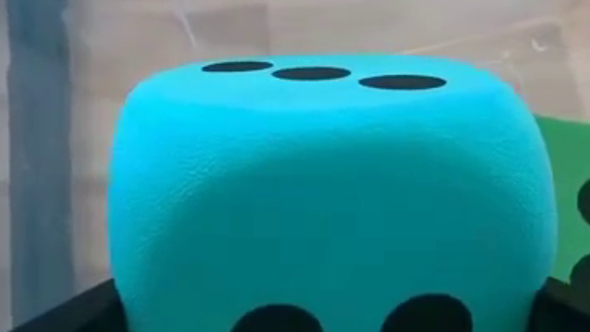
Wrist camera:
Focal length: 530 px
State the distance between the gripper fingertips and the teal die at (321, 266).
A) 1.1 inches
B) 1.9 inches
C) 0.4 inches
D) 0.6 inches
A
